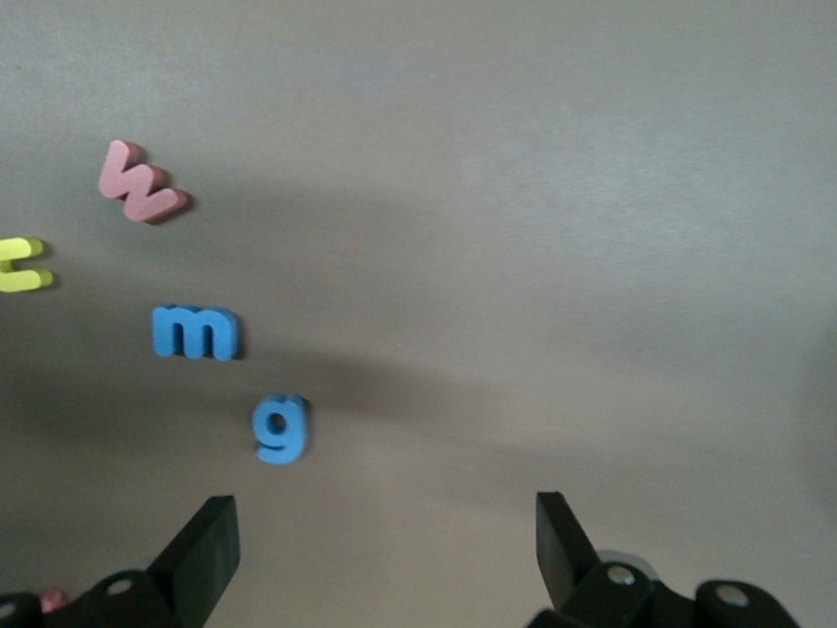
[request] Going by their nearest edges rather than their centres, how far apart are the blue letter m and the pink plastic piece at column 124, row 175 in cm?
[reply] 3.8
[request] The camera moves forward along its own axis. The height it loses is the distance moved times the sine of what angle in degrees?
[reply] 77
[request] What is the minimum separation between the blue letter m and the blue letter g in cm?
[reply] 2.5
